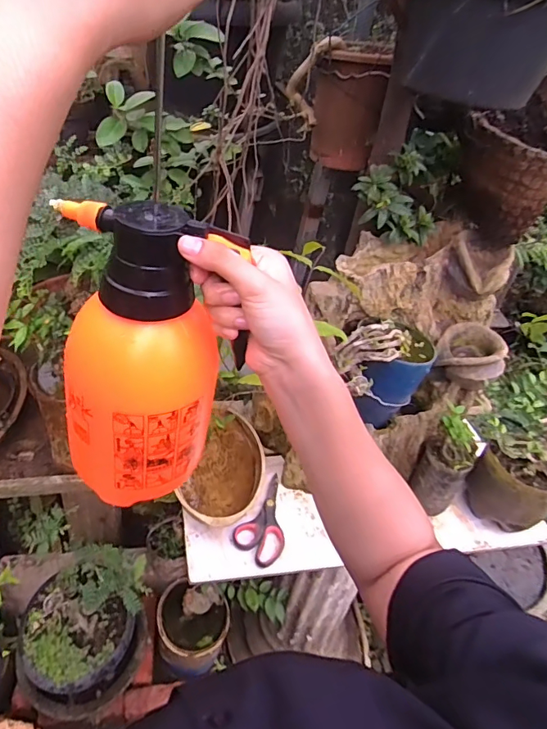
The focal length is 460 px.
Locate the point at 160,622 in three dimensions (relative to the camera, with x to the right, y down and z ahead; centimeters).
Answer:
(-30.3, 65.7, 125.1)

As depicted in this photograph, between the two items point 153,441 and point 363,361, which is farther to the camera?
point 363,361

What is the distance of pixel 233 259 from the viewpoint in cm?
28.5

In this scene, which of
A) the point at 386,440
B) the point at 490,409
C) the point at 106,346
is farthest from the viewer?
the point at 490,409

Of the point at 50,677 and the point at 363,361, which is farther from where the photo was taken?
the point at 50,677

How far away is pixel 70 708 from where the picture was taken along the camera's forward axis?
1.057m

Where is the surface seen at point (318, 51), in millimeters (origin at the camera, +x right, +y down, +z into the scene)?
(69, -489, 666)

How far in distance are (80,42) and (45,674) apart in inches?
47.16

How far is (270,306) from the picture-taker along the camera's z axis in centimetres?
29.5

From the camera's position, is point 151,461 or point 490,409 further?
point 490,409

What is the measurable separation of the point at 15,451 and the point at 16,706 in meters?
0.605

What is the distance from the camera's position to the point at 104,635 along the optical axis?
3.507 ft

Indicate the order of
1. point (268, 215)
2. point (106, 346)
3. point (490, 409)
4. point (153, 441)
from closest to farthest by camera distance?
point (106, 346), point (153, 441), point (490, 409), point (268, 215)

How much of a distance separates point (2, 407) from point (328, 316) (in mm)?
776

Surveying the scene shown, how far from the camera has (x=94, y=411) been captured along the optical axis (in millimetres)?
348

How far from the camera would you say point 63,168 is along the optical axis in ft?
3.321

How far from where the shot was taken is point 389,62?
629 mm

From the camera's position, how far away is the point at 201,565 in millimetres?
697

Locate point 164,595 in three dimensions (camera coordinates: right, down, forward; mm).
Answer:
(-297, 596, 1258)

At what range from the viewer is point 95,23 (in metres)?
0.163

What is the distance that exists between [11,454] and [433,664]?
0.984 meters

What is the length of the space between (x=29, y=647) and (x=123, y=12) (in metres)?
1.225

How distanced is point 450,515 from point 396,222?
1.622 ft
